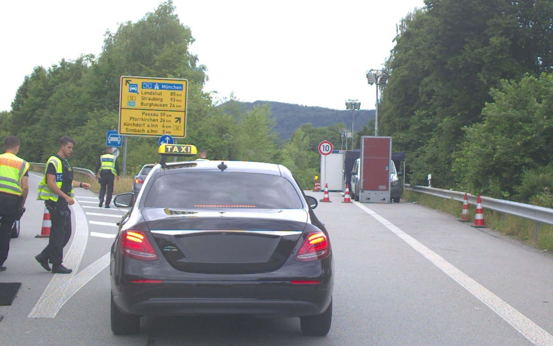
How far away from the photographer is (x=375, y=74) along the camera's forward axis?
45.9 meters

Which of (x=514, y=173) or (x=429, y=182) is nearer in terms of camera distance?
(x=514, y=173)

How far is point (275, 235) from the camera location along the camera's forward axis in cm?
864

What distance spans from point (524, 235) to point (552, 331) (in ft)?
47.7

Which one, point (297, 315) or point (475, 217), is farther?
point (475, 217)

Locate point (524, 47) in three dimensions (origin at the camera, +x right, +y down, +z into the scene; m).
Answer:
(10.32, -5.17, 47.11)

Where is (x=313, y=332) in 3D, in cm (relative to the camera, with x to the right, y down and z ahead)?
(31, 132, 949)

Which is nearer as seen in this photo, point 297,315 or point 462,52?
point 297,315

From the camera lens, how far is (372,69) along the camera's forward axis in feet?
152

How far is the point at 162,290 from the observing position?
859 centimetres

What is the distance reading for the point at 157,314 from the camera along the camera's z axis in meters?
8.46

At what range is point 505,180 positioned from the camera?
29.6 meters

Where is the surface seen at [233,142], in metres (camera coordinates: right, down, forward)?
(-2.48, -1.73, 64.72)

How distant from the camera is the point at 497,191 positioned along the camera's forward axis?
2976 centimetres

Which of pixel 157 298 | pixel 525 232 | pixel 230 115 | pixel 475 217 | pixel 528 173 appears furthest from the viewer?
pixel 230 115

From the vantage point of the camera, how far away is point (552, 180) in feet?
88.3

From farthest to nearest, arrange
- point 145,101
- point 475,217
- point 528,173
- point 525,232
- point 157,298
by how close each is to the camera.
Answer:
point 145,101
point 475,217
point 528,173
point 525,232
point 157,298

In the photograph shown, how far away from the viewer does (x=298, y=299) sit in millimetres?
8519

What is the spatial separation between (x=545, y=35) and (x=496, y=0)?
251 cm

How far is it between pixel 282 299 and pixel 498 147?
2211cm

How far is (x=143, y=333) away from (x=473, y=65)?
3821 centimetres

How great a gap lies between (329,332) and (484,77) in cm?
3807

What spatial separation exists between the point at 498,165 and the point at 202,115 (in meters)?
41.3
